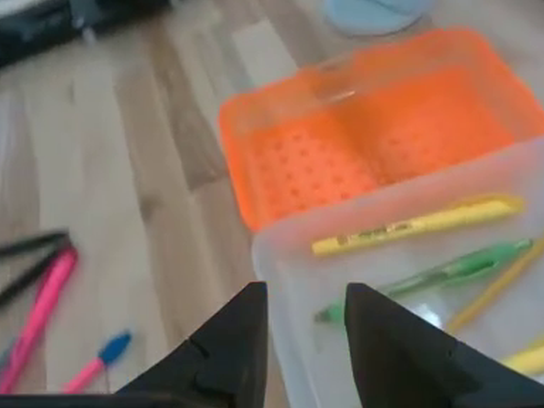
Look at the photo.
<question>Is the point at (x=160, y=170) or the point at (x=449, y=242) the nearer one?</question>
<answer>The point at (x=449, y=242).</answer>
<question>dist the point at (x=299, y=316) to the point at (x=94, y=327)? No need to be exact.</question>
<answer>15 cm.</answer>
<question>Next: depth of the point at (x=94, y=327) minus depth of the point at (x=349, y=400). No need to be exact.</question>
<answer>6 cm.</answer>
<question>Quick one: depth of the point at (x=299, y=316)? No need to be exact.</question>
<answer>29 cm.</answer>
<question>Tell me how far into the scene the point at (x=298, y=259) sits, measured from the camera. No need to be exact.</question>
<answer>32 cm.</answer>
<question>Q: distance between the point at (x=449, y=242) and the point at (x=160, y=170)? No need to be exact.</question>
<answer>24 cm.</answer>
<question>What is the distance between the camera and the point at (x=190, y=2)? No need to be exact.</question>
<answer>54 cm.</answer>
